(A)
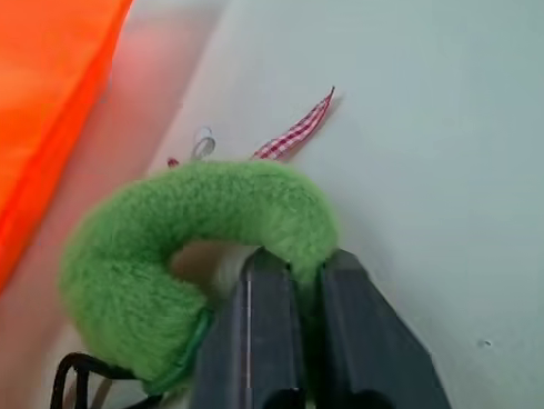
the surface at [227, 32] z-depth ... 17 centimetres
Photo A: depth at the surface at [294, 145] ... 13 centimetres
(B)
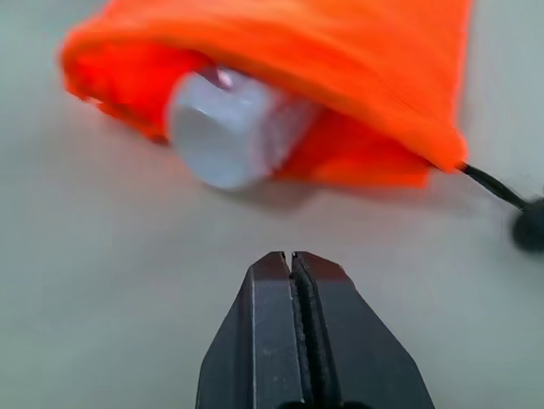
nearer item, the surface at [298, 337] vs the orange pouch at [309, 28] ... the surface at [298, 337]
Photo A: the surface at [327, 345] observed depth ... 7 centimetres
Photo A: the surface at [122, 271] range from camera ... 8 centimetres
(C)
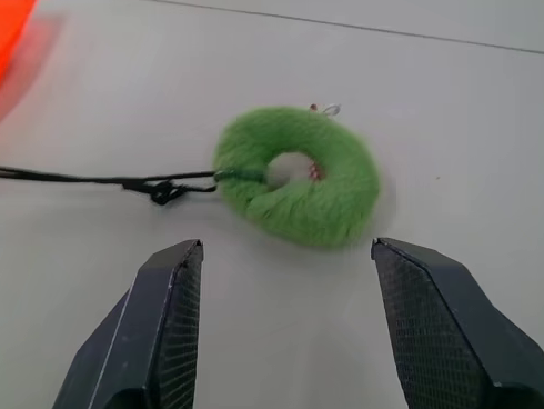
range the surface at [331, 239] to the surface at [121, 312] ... 11 centimetres
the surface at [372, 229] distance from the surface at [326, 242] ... 2 centimetres
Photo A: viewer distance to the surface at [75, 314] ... 8 centimetres
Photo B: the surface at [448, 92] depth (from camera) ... 15 centimetres
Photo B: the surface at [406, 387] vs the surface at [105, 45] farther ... the surface at [105, 45]
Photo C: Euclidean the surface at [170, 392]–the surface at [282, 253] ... 10 centimetres
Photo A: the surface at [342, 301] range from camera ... 7 centimetres
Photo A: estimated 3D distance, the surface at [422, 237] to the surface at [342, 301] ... 4 centimetres
